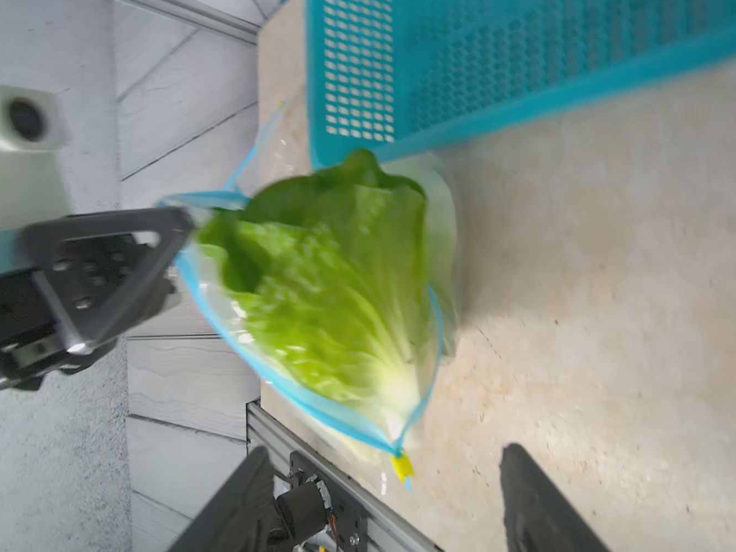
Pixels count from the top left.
| the basket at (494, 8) L-R distance from jaws | 9 cm right |
| the basket axial distance ahead of gripper | 32 cm |
| the basket height off gripper centerline, wrist view | 11 cm up |
